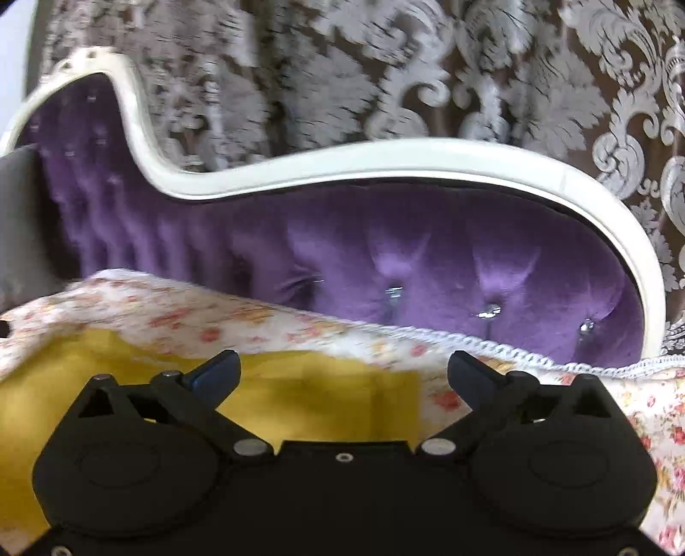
depth to the spot at 269,123 - 36.9cm
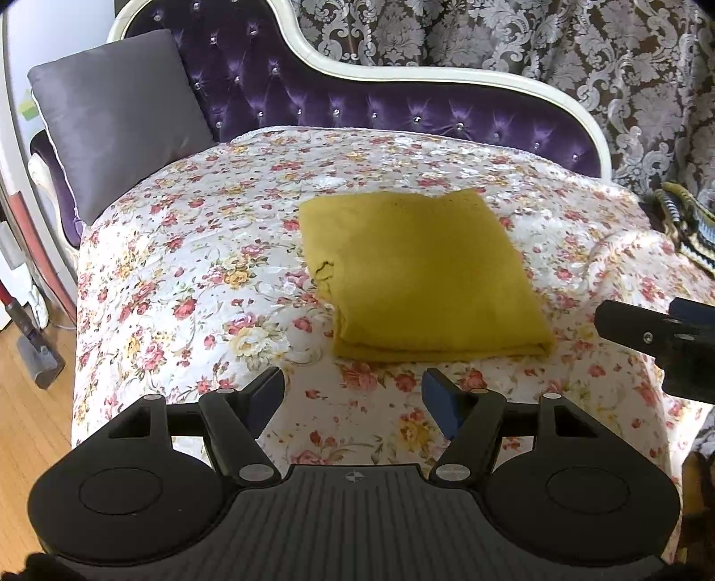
depth to the spot at 438,288 - 26.7cm
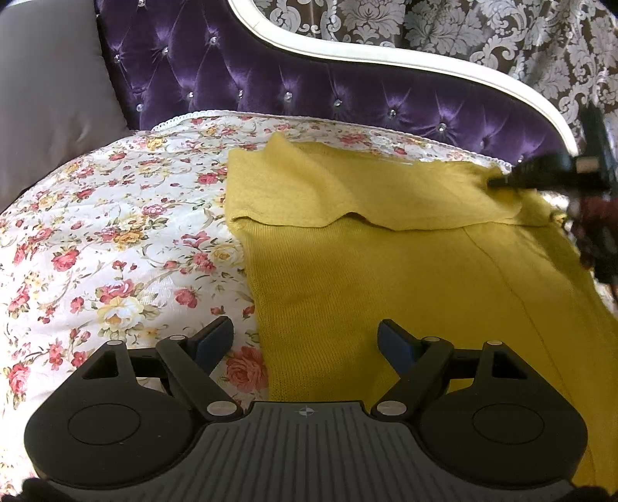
depth to the spot at 375,217 - 22.9cm
